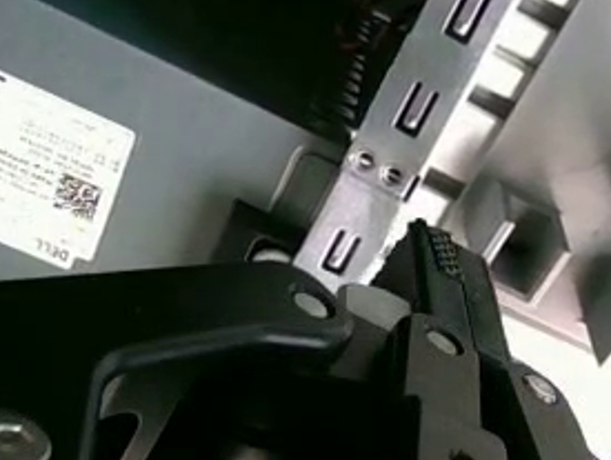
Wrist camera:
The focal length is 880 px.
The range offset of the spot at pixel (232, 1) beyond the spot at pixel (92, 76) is 0.07 meters.
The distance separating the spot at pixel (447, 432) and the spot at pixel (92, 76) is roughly 0.14 meters.
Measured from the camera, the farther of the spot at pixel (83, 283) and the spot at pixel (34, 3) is the spot at pixel (34, 3).
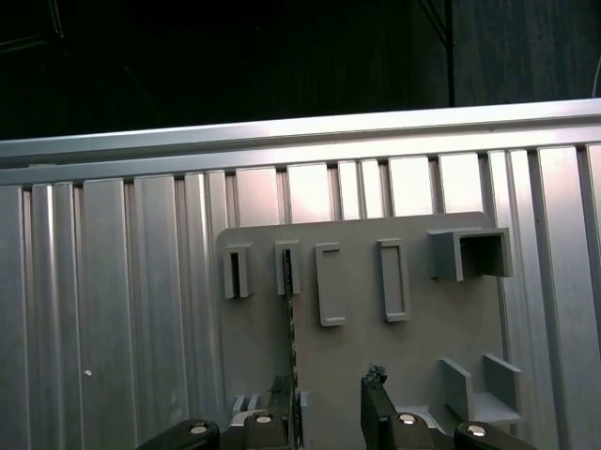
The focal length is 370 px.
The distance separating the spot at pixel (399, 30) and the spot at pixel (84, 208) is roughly 1.15 meters.
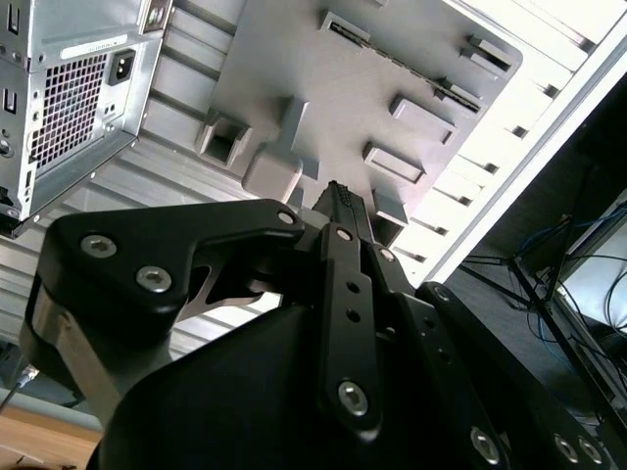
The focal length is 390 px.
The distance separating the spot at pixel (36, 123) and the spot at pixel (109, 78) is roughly 0.11 meters.
